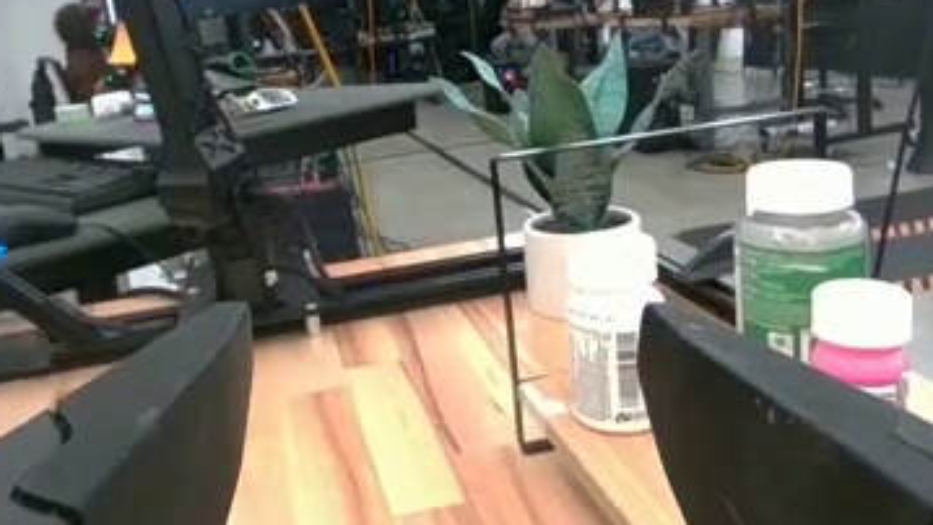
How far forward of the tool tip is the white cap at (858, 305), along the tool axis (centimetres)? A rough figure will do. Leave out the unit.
22

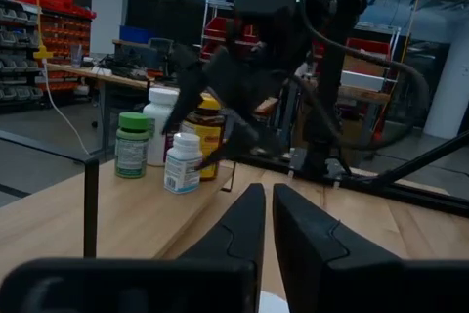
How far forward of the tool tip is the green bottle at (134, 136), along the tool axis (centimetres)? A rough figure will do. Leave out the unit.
35

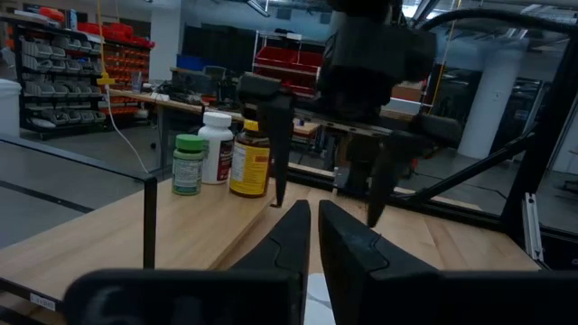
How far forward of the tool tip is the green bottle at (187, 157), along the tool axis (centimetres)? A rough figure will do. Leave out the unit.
35

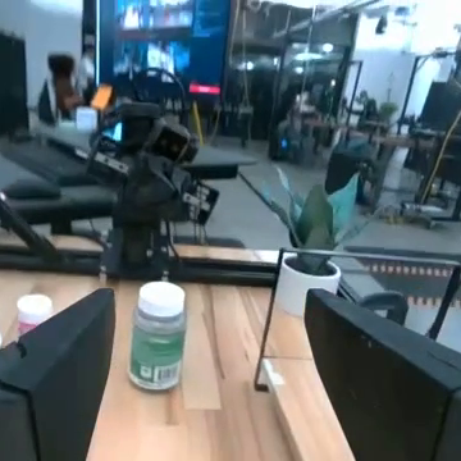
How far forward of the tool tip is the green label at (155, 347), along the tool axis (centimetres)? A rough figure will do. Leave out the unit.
28

